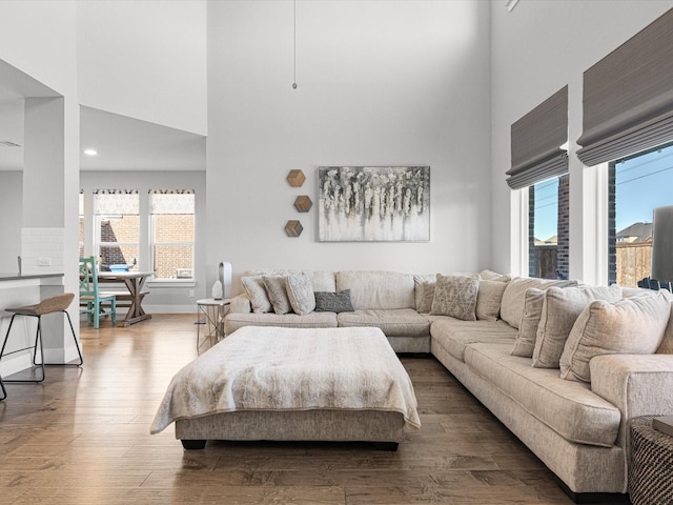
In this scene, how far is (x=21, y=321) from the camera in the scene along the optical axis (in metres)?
4.17

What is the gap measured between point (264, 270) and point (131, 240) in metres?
3.96

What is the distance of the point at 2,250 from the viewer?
8.35 m

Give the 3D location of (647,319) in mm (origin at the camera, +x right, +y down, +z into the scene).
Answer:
(1455, 313, 2127)

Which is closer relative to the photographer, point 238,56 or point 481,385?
point 481,385

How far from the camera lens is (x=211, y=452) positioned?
240 cm

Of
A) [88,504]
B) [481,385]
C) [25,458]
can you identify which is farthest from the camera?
[481,385]

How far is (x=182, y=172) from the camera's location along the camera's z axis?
811 centimetres

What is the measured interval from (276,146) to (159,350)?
9.05ft

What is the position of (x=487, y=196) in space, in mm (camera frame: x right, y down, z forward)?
(1904, -710, 5730)

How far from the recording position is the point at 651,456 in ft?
5.52

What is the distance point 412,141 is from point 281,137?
5.40ft

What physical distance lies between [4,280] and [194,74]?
10.2ft

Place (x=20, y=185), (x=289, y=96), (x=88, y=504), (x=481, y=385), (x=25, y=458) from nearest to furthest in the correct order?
(x=88, y=504)
(x=25, y=458)
(x=481, y=385)
(x=289, y=96)
(x=20, y=185)

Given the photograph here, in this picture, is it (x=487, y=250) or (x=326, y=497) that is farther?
(x=487, y=250)

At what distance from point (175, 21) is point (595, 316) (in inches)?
212

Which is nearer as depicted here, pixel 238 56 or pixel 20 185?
pixel 238 56

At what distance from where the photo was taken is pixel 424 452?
2.41 meters

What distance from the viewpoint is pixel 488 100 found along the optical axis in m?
5.73

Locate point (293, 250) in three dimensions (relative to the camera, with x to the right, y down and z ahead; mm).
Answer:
(-532, -20, 5676)

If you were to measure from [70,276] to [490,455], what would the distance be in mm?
4126

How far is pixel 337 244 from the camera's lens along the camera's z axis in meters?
5.68

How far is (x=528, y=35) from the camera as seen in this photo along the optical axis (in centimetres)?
464
